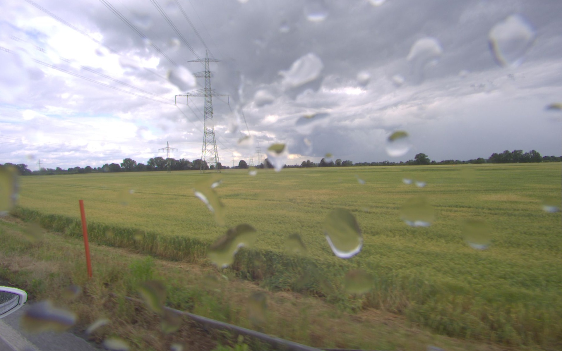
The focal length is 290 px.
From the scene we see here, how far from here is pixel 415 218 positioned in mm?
13183

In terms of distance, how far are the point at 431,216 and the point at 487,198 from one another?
30.0 feet

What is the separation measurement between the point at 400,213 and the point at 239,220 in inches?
329

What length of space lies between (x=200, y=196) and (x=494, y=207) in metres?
22.8

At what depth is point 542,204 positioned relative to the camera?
56.7ft

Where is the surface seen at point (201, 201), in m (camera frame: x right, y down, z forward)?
(-5.99, 1.51, 21.51)

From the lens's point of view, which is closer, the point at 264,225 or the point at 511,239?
the point at 511,239

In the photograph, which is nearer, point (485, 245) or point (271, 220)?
point (485, 245)

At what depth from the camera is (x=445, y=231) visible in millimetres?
10309

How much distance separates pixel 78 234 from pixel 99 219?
111cm

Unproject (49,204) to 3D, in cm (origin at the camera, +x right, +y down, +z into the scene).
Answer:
(-1684, 164, 2084)

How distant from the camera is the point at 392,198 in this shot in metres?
22.0

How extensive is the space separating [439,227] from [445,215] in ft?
11.5

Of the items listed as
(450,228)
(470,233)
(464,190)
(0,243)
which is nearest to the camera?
(0,243)

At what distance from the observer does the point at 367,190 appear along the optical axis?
2965 cm

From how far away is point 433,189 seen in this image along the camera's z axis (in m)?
29.2

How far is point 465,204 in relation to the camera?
17.1 m

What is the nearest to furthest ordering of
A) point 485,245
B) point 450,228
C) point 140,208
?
point 485,245
point 450,228
point 140,208

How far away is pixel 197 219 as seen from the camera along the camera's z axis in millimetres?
13650

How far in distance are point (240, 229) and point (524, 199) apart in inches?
813

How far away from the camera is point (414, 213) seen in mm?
14848

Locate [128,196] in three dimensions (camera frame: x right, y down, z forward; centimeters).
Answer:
(-1453, 145, 2730)

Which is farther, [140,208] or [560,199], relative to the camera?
[560,199]
